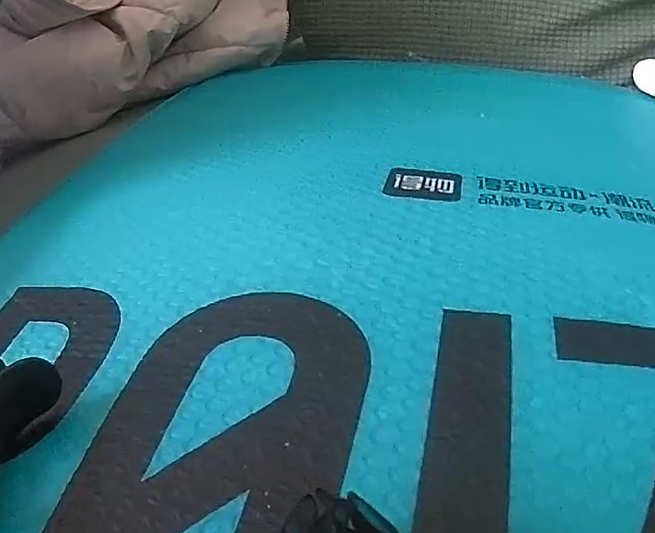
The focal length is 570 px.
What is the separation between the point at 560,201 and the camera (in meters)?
0.273

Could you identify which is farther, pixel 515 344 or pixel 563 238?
pixel 563 238

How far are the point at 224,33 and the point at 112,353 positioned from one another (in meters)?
0.424

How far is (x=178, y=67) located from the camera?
1.704ft

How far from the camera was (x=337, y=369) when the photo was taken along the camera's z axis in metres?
0.179

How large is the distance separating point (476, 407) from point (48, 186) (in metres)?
0.333

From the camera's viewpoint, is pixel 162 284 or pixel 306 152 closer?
pixel 162 284

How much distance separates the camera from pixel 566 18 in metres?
0.541

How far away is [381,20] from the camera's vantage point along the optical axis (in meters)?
0.591

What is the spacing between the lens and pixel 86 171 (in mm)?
368

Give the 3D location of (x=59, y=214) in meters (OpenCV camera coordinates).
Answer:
(-0.158, -0.039, 0.312)

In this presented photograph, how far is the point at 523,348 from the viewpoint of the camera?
0.180 metres

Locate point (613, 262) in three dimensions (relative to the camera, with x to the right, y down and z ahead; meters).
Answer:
(0.122, -0.007, 0.223)

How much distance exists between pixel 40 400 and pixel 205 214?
0.453 feet

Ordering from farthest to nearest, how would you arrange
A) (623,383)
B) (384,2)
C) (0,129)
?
1. (384,2)
2. (0,129)
3. (623,383)

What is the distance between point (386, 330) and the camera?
19.3 cm

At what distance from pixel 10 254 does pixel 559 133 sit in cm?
35.0

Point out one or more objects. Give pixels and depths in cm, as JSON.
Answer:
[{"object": "mailer", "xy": [318, 231], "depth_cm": 25.6}]
